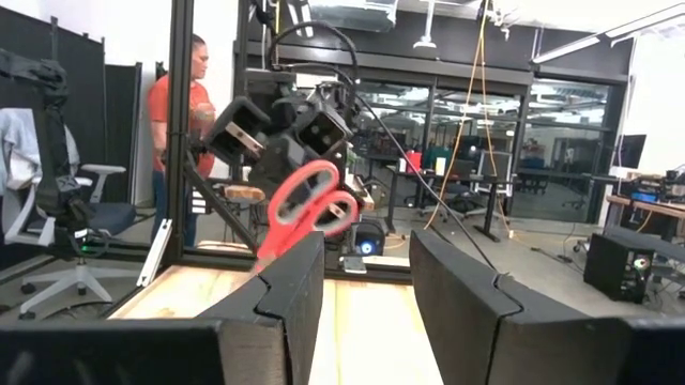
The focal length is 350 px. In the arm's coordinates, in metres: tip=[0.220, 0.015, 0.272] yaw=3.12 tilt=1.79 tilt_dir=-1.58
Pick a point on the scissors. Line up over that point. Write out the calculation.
Scissors: pixel (305, 209)
Spot straight below the gripper: below the picture
Error right in the picture: about -0.039 m
Error up in the picture: about 0.182 m
Picture right, in the arm's axes = (cos(yaw), sin(yaw)) = (cos(3.12), sin(3.12)) = (-1.000, 0.022)
Picture up, in the arm's axes = (-sin(yaw), cos(yaw)) = (-0.022, -1.000)
Move = error right * picture right + error up * picture up = -0.039 * (-1.000, 0.022) + 0.182 * (-0.022, -1.000) = (0.035, -0.183) m
New position = tip + move = (0.220, 0.015) + (0.035, -0.183) = (0.255, -0.168) m
Length of the move = sqrt(0.035^2 + (-0.183)^2) = 0.186 m
Lined up to begin with (within 0.02 m)? 0.186 >= 0.02, so no
